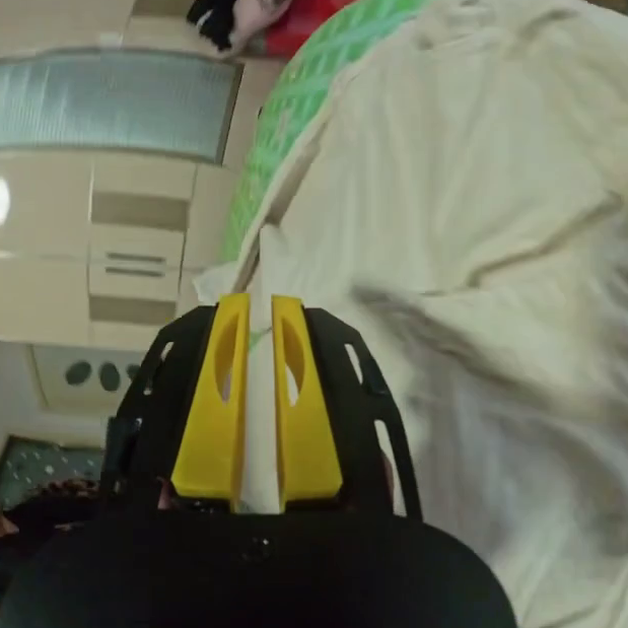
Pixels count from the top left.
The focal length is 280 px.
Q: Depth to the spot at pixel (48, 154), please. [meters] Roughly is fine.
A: 0.88 meters
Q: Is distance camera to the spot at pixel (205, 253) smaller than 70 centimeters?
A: no
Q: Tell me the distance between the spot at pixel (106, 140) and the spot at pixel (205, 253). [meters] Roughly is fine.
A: 0.82 meters
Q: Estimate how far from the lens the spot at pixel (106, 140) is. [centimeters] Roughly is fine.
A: 102 centimeters
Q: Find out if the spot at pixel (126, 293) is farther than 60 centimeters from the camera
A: yes
